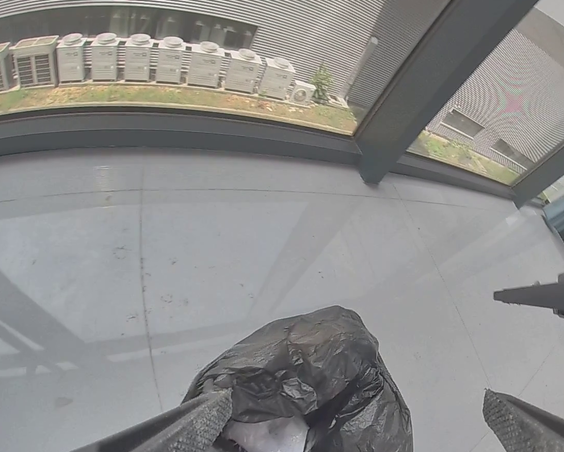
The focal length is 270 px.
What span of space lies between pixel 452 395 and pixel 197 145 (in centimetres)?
90.5

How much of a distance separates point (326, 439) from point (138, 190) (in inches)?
22.76

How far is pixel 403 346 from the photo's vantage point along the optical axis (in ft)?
1.782

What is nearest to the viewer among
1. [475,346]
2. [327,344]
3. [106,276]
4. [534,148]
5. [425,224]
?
[327,344]

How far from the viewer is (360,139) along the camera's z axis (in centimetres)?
85.7

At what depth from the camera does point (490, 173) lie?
4.206 ft

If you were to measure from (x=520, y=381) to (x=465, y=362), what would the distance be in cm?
33.2

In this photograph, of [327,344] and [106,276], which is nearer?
[327,344]

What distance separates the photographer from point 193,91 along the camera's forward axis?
64.6cm

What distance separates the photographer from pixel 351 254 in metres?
0.662

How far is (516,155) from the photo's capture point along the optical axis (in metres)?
1.164

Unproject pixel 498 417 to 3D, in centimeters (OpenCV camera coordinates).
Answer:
(6.9, 6.3, 5.6)

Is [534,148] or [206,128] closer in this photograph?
[206,128]

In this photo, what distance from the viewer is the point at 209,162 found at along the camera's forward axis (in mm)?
688

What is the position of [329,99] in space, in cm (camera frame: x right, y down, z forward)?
(12.5, -37.1, 75.5)

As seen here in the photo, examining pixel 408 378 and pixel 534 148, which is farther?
pixel 534 148

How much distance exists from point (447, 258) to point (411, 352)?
41.5 cm

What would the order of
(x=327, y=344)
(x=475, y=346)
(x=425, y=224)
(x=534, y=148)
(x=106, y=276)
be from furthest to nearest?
(x=534, y=148)
(x=425, y=224)
(x=475, y=346)
(x=106, y=276)
(x=327, y=344)

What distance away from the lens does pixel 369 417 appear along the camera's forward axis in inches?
8.11

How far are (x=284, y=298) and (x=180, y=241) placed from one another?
0.771 feet

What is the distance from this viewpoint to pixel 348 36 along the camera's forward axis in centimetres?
60.5

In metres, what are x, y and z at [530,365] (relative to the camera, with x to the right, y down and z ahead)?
(0.899, 0.502, 0.633)

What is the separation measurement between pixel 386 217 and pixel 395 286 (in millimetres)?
246
